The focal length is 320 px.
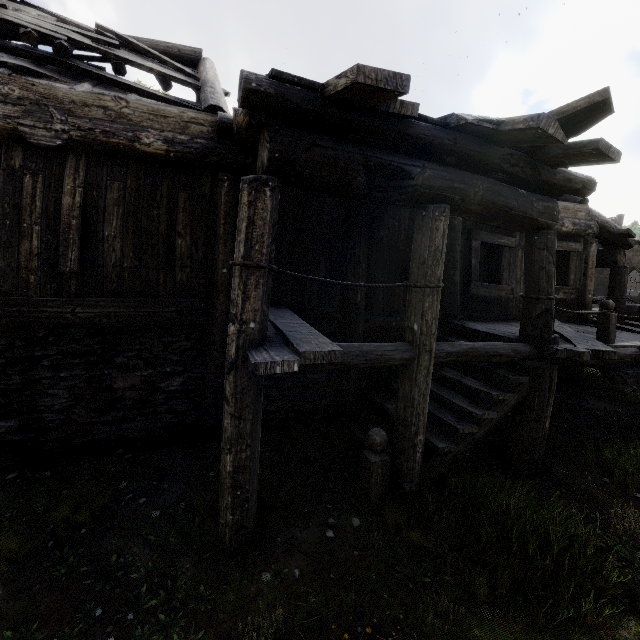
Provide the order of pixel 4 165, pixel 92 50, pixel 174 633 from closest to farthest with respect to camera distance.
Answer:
pixel 174 633
pixel 4 165
pixel 92 50

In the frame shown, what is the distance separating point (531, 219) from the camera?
4.71 meters

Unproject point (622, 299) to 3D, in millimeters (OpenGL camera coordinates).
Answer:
(9084, 616, -9609)

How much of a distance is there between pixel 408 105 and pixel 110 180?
13.7 feet

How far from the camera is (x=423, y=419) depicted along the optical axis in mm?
4305

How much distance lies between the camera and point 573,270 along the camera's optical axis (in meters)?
8.49

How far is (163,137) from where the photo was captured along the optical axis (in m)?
4.70

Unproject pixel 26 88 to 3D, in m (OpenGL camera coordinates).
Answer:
(-3.84, 3.03, -4.19)

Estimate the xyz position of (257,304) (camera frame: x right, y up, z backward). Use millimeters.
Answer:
(-655, 162, -3352)

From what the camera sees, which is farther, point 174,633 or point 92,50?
point 92,50

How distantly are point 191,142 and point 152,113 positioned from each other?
645mm

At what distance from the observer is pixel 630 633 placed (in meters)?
2.87

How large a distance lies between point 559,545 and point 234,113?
6.15m

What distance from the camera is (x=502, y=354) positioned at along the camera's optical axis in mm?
4734

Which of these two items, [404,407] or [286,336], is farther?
[404,407]

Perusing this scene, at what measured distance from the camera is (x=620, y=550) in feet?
12.7

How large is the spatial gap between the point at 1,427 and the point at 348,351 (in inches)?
195

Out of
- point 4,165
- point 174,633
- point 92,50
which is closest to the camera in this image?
point 174,633

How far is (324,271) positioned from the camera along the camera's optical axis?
5.95m

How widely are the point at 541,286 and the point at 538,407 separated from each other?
1895mm

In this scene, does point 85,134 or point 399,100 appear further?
point 85,134

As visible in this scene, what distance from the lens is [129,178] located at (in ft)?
15.5

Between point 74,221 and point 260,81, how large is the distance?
338cm
